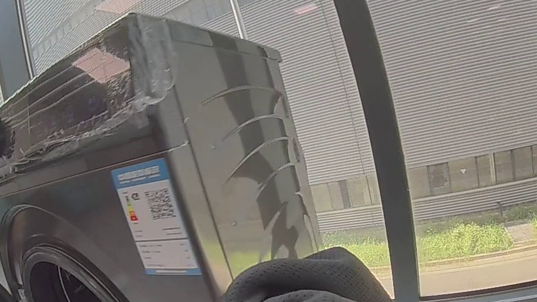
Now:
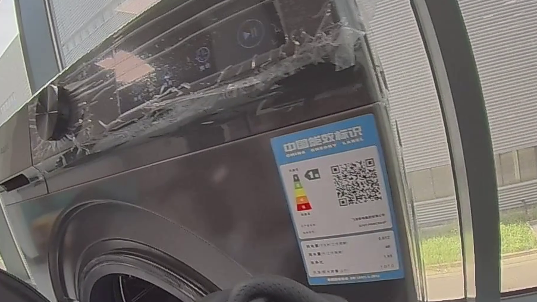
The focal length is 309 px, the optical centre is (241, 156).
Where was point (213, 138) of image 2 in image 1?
[82, 167]
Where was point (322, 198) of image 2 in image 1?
[142, 213]
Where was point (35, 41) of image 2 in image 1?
[6, 47]
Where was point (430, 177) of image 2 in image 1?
[354, 186]
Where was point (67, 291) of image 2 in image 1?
[16, 276]
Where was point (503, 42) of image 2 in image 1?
[425, 60]
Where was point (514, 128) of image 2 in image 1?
[434, 142]
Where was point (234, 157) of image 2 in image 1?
[94, 181]
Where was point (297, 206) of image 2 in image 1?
[130, 218]
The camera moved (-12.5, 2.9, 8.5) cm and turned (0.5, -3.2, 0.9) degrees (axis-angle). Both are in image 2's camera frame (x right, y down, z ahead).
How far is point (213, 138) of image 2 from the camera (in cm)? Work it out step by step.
Match in image 1: (82, 167)
Lens distortion: too large to triangulate
Depth ≈ 22.0 cm
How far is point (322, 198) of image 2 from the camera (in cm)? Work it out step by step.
Match in image 1: (142, 213)
Lens distortion: small
Without the rotation = (142, 213) rotated by (-0.5, 3.2, -0.9) degrees = (161, 216)
Disparity in x = 161 − 322 = -161 px
Pixels from centre = 161 − 241 = -80 px
Depth = (focal length × move right − pixels from centre × move ahead) ÷ disparity = (309 × (-12.5) − (-80) × 8.5) ÷ (-161) = (-3862.5 − (-680)) ÷ (-161) = -3182.5 ÷ (-161) = 19.8 cm
